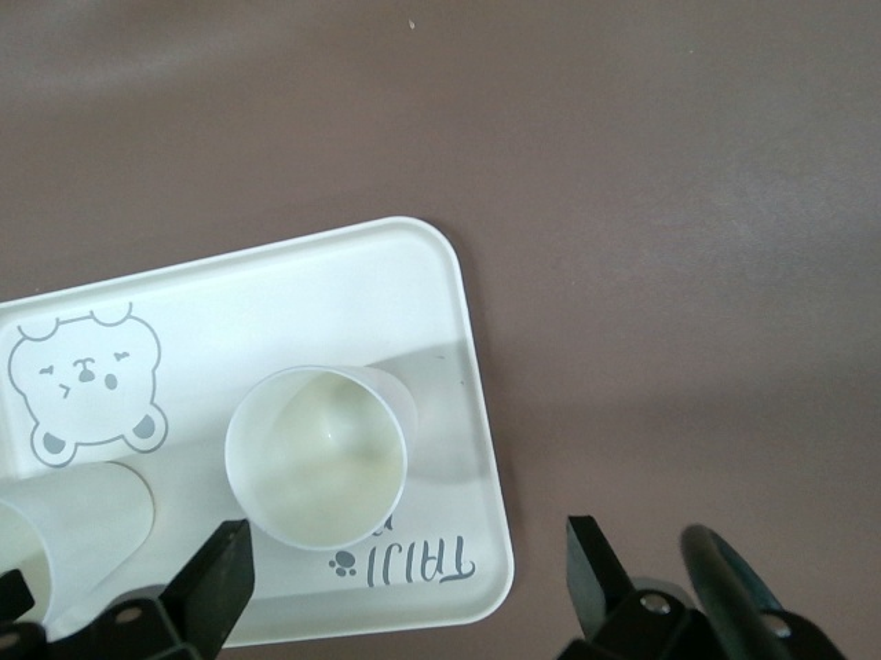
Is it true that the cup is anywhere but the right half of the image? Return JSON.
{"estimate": "yes"}

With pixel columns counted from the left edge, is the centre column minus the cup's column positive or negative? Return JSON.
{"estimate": "positive"}

